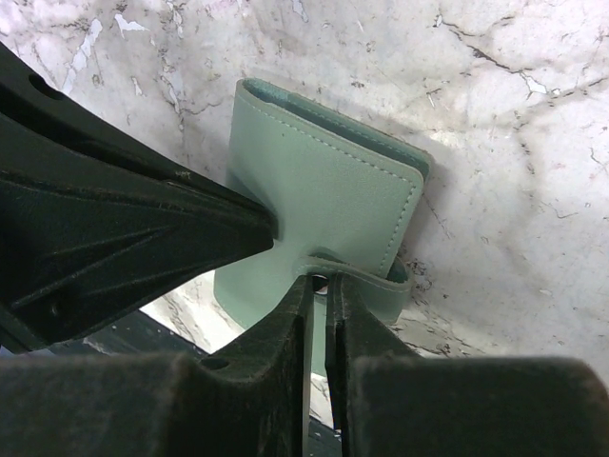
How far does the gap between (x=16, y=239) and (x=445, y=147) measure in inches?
4.96

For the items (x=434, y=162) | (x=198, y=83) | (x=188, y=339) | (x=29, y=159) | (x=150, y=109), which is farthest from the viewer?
(x=188, y=339)

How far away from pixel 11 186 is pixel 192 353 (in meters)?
0.186

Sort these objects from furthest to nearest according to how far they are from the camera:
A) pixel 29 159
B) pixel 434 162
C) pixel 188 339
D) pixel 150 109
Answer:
pixel 188 339 → pixel 150 109 → pixel 434 162 → pixel 29 159

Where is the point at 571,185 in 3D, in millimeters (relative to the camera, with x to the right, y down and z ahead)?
(75, -12, 109)

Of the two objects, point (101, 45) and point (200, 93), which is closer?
point (200, 93)

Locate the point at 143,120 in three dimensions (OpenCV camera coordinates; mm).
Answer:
(-76, -51, 203)

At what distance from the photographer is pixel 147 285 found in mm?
147

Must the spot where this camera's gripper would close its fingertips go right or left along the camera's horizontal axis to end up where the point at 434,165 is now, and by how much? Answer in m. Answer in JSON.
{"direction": "right", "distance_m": 0.035}

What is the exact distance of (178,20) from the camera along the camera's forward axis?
16.7 cm

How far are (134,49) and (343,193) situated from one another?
122mm

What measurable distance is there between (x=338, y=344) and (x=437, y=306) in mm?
77

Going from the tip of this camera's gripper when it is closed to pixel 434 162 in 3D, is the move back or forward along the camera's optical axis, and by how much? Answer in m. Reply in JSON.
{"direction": "back", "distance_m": 0.019}

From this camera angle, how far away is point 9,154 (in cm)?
9.9

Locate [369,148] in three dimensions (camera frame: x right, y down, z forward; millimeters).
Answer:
(22, -26, 135)

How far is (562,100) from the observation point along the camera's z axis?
0.103 m

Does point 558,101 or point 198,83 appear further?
point 198,83

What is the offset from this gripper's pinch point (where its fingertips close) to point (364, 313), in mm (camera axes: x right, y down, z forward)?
(8, 2, -47)

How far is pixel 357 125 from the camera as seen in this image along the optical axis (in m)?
0.137

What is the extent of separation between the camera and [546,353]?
133mm

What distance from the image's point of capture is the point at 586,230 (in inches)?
4.38

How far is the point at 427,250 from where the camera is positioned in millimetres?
144

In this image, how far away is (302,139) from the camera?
0.137 metres

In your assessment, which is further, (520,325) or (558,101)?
(520,325)

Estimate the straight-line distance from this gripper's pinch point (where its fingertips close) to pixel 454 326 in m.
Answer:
0.052

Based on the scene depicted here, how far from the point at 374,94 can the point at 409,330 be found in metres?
0.092

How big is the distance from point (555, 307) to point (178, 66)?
0.558ft
